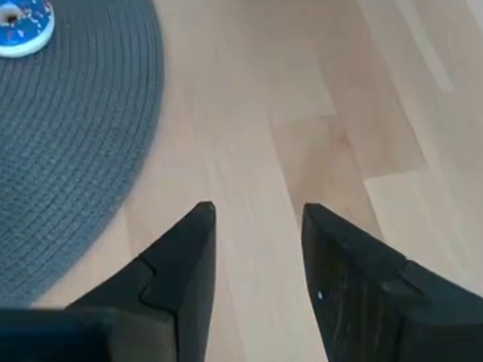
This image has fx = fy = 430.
The separation between the fingertips and the tiny sprinkled donut at [12, 13] measures 9 in.
